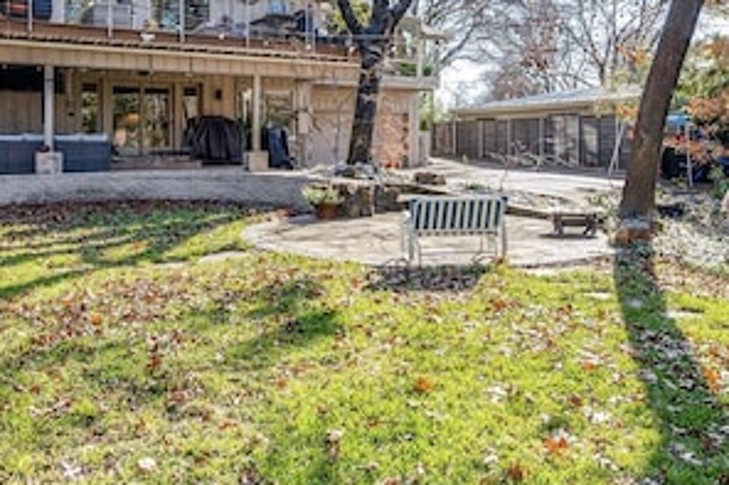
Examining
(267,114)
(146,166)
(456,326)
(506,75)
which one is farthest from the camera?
(506,75)

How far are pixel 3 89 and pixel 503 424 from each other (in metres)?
17.5

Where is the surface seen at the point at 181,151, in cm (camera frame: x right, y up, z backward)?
(-492, 251, -1972)

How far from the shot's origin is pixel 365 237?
32.6ft

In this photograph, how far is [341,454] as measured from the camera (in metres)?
3.70

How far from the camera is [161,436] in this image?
3.95m

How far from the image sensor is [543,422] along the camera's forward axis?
403 cm

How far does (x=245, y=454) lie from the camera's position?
373cm

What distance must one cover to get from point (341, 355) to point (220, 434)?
1.30m

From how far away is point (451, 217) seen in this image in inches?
303

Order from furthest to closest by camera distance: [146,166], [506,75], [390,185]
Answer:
[506,75] > [146,166] > [390,185]

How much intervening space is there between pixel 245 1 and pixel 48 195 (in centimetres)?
924

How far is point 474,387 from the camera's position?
4476mm

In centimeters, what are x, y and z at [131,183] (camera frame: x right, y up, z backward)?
(-442, 118, -1408)

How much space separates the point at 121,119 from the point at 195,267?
42.0ft

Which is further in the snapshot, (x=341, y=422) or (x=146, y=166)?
(x=146, y=166)

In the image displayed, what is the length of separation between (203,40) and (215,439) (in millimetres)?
15579

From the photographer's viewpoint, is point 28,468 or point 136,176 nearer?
point 28,468

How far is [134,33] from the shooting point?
1683cm

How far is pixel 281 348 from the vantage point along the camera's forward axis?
526 cm

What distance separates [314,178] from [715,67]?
30.2 feet

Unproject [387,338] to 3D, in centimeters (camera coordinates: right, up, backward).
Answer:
(17, -67, -543)

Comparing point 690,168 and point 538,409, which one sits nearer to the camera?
point 538,409
